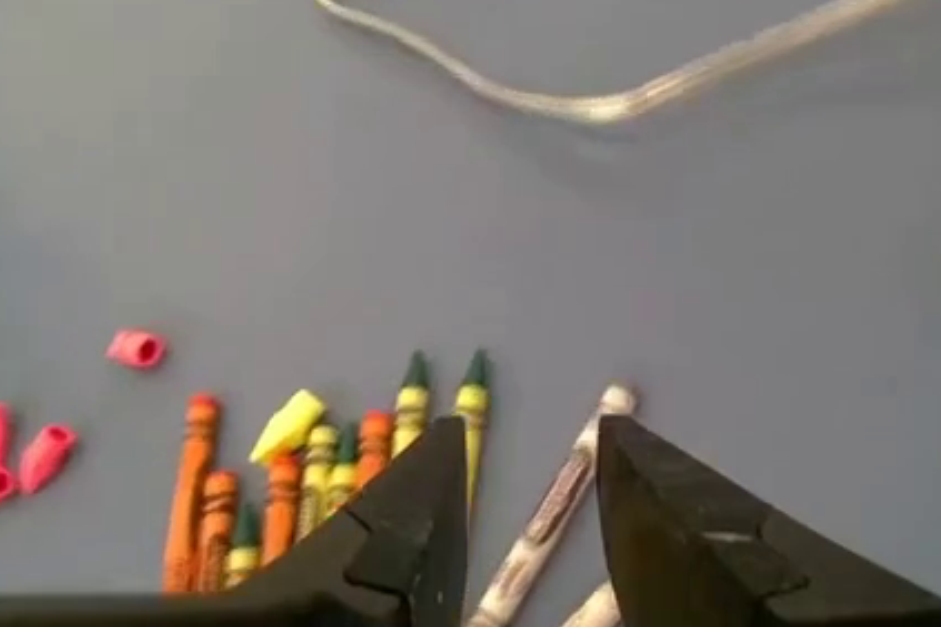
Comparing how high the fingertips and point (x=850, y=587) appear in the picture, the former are higher.
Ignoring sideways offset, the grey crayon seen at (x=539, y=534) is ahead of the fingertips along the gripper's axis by 6cm.
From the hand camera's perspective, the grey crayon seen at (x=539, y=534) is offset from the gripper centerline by 6cm down.
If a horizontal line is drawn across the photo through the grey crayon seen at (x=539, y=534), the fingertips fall above it.
